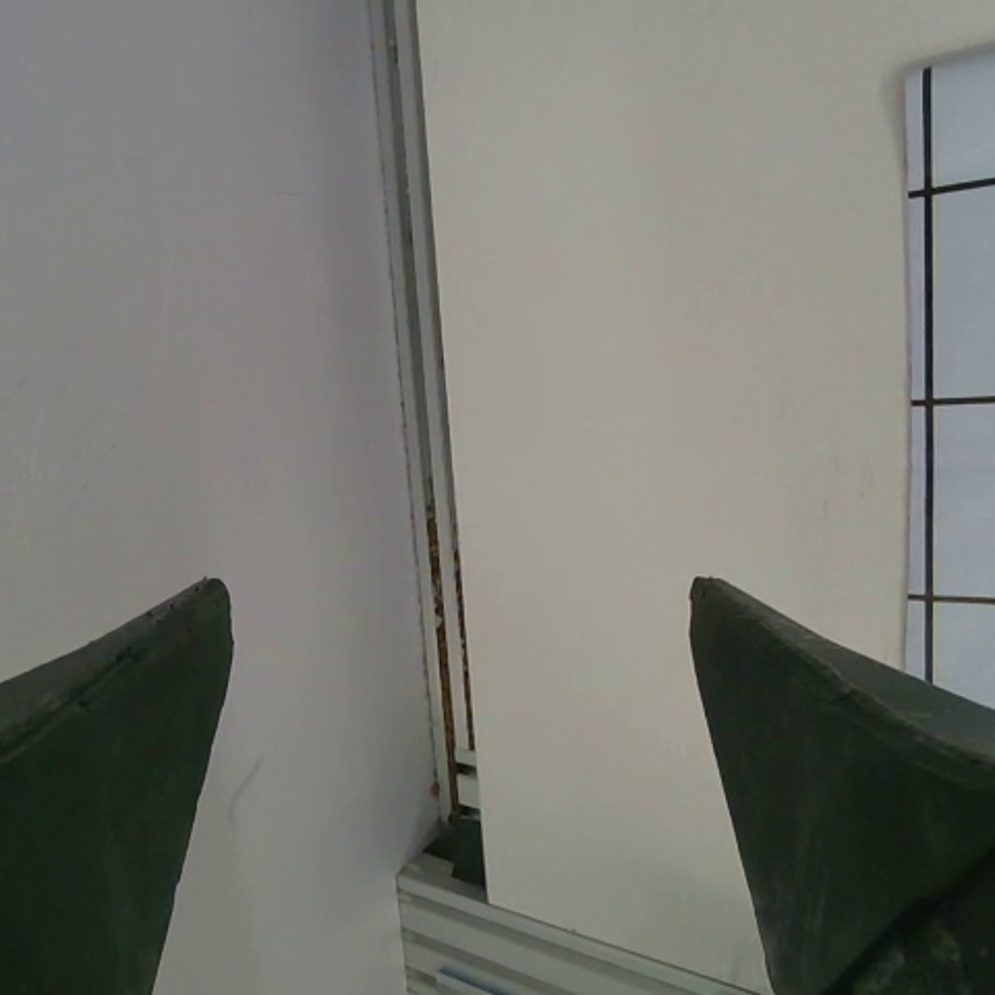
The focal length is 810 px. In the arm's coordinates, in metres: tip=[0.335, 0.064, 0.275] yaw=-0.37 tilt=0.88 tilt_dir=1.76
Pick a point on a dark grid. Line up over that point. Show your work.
Dark grid: pixel (927, 191)
Going straight down, the gripper lands at: (776, 458)
Error right in the image ≈ 0.054 m
Error up in the image ≈ 0.109 m
Image right, in the arm's axes = (cos(yaw), sin(yaw)) = (cos(-0.37), sin(-0.37)) = (0.932, -0.362)
Image up, in the arm's axes = (-sin(yaw), cos(yaw)) = (0.362, 0.932)
Move = error right × image right + error up × image up = 0.054 × (0.932, -0.362) + 0.109 × (0.362, 0.932) = (0.090, 0.082) m
New position = tip + move = (0.335, 0.064) + (0.090, 0.082) = (0.425, 0.146) m
Length of the move = √(0.090² + 0.082²) = 0.122 m
Lined up already (within 0.02 m)? 0.122 ≥ 0.02, so no
